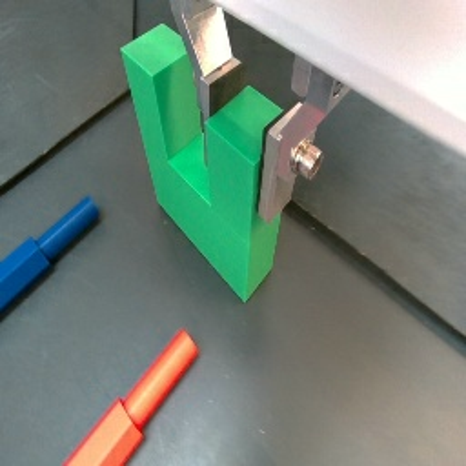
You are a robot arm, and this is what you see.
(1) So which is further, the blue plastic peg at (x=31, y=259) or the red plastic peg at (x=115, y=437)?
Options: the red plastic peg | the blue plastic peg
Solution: the blue plastic peg
